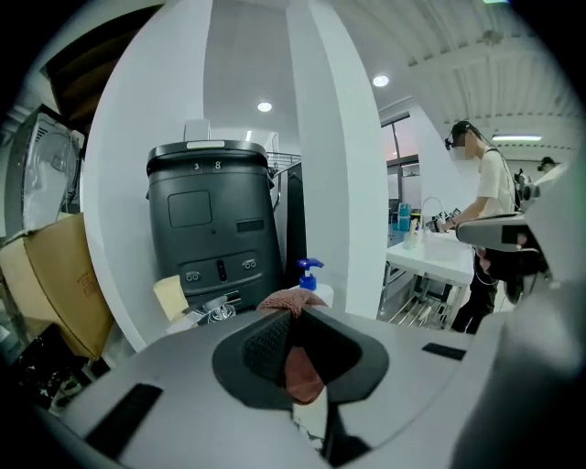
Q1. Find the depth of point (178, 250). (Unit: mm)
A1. It's roughly 421 millimetres from the lens.

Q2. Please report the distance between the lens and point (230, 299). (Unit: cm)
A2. Approximately 52.5 centimetres.

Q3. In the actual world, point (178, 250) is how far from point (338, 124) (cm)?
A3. Just about 66.1 centimetres.

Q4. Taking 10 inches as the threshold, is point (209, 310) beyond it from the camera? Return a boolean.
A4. false

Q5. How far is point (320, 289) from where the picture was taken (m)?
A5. Roughly 0.239 metres from the viewpoint.

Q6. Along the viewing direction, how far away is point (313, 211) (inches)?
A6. That's 19.1 inches.

